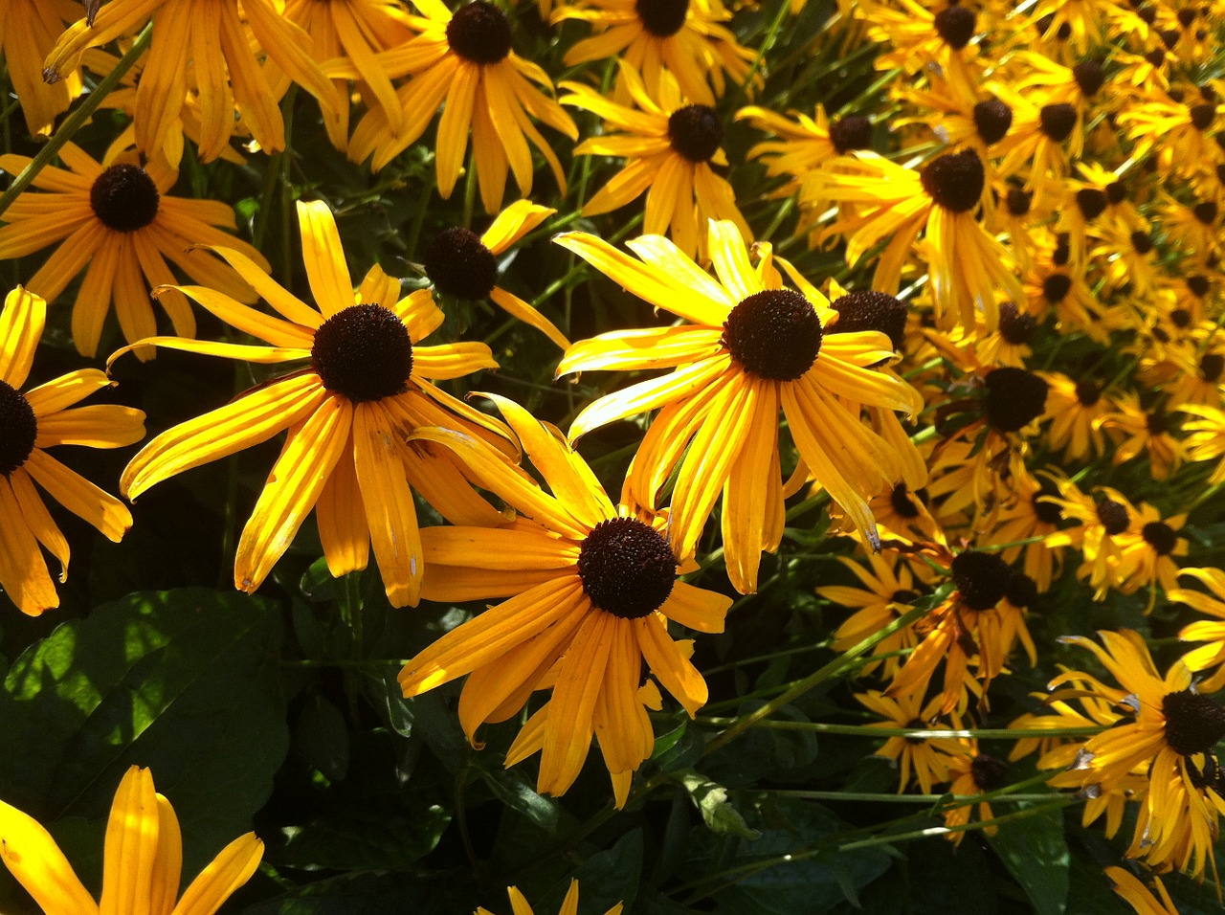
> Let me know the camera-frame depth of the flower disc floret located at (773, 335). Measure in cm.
About 25.2 cm from the camera.
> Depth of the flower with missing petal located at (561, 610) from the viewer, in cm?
23.6 cm or so.
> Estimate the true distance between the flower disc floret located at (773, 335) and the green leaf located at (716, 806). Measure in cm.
approx 9.2 cm
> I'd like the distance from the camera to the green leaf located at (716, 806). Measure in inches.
Depth: 10.1 in.
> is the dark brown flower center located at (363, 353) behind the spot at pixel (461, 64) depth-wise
no
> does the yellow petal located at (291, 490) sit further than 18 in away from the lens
no
